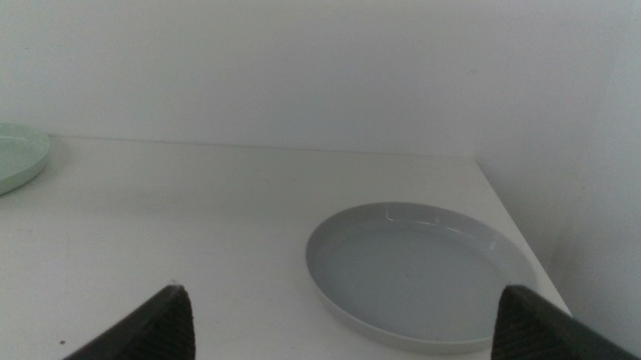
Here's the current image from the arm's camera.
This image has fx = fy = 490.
How far off is the grey bowl at [414, 267] from the hand's fingertips? 31.4 centimeters
